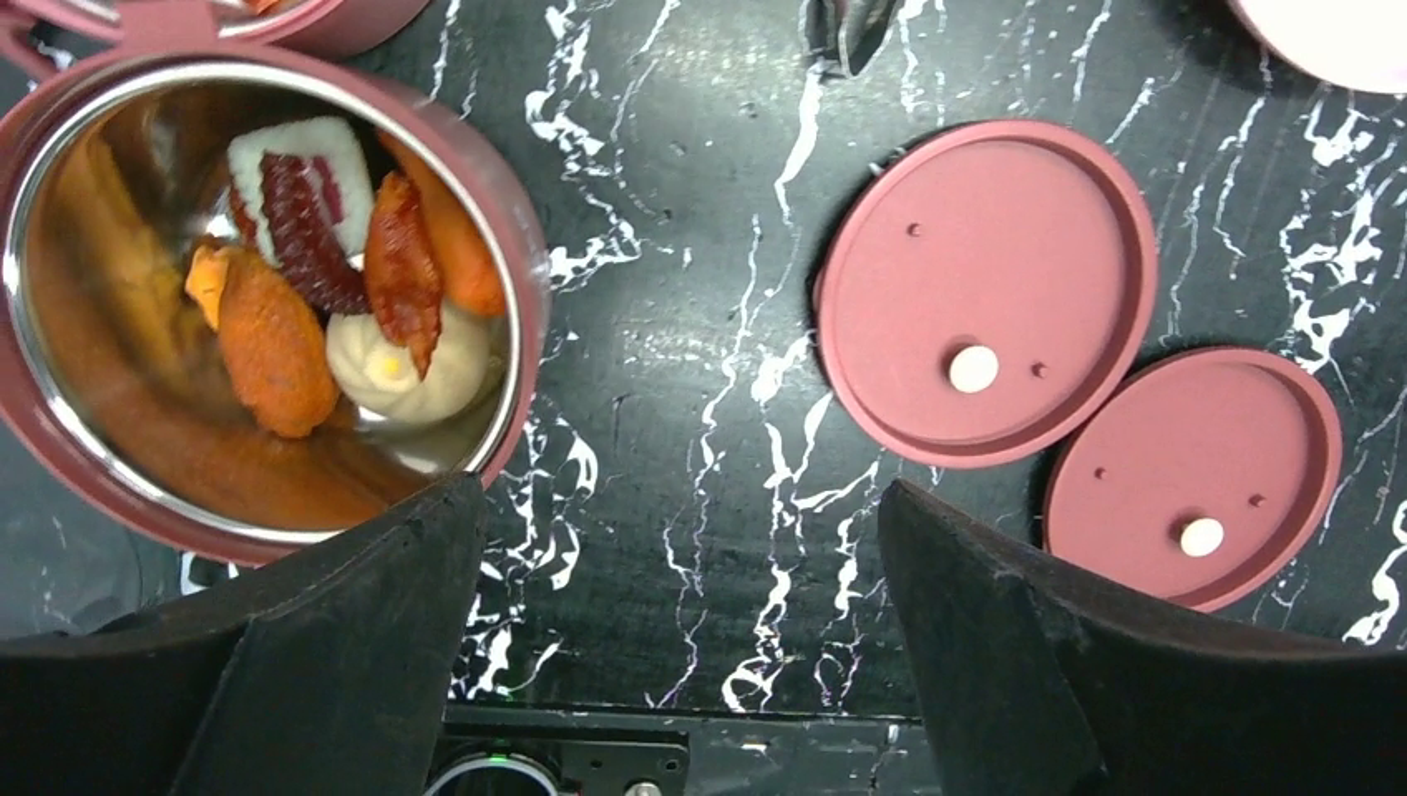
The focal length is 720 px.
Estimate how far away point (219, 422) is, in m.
0.258
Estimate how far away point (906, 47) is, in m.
0.267
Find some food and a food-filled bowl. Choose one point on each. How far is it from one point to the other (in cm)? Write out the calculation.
Food: pixel (374, 368), depth ≈ 25.0 cm
Food-filled bowl: pixel (241, 393), depth ≈ 25.1 cm
Offset across the image ≈ 4.8 cm
Depth offset = 25.1 - 25.0 = 0.1 cm
Distance = √(offset across the image² + depth offset²) = √(4.8² + 0.1²) = 4.8 cm
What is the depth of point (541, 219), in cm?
27.7
